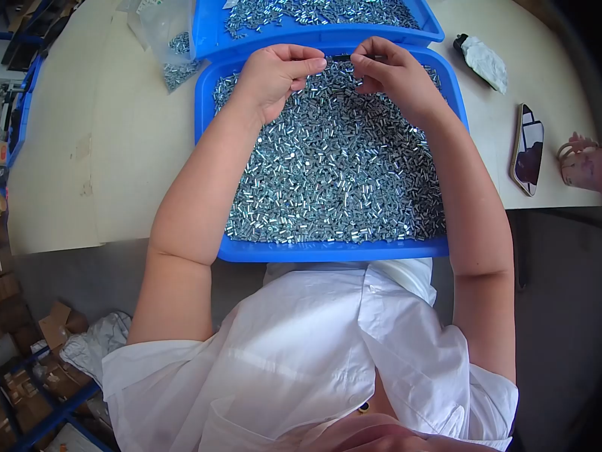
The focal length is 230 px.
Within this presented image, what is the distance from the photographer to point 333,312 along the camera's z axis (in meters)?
0.219

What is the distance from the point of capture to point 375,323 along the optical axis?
223 millimetres

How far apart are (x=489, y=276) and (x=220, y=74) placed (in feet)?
1.460

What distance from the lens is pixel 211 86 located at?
0.925 feet

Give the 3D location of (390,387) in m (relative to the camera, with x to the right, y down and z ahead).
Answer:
(0.076, 0.126, 0.143)

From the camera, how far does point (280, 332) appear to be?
184 mm

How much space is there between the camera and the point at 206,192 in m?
0.231

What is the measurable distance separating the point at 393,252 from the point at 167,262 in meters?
0.285

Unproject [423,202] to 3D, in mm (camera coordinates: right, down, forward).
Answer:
(166, -33, 281)

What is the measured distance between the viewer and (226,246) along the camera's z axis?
0.318 m

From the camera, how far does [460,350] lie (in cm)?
15.4

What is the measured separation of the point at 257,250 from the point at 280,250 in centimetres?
3.2

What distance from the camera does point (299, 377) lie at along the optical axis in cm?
16.5

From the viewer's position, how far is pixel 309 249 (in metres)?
0.312

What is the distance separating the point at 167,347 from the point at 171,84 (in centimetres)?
39.2

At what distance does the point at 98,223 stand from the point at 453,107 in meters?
0.683

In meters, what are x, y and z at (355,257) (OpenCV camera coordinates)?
(0.074, 0.041, 0.307)

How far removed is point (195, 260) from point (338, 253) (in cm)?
18.3
